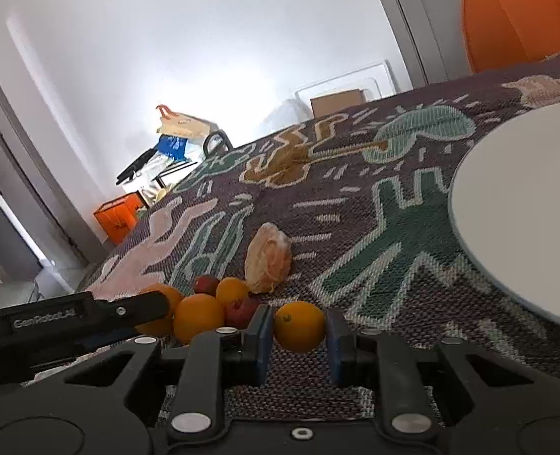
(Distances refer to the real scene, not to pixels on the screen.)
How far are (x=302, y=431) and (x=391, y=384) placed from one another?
2.3 cm

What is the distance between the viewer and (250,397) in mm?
192

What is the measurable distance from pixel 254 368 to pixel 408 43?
65.18 inches

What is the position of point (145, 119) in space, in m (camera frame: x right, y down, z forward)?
(-0.814, -0.642, 2.094)

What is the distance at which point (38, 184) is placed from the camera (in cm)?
239.6

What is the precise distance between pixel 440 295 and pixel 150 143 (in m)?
2.261

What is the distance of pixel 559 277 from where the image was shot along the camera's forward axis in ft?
0.482

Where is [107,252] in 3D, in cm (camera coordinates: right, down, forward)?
(-134.0, 19.1, 269.9)

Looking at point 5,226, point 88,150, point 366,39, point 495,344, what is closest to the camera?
point 495,344

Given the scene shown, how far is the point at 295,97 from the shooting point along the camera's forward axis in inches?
67.84

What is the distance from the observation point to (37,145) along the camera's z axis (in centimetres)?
228.0

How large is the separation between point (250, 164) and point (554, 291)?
0.403 metres

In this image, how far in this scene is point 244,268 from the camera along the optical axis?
0.293m

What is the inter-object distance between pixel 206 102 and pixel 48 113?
1.356 meters

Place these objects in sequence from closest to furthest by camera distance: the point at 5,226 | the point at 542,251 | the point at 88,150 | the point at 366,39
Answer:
the point at 542,251 < the point at 366,39 < the point at 88,150 < the point at 5,226

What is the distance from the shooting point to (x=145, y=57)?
72.25 inches

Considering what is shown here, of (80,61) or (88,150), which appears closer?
(80,61)

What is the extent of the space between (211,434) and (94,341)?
0.531ft

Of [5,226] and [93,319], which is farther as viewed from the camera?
[5,226]

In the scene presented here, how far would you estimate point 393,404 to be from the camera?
62 millimetres

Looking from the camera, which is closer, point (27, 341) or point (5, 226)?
point (27, 341)

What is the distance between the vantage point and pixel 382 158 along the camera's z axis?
33.9 cm

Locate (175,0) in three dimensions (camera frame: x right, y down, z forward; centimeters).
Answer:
(-54.1, -113.1, 159.0)
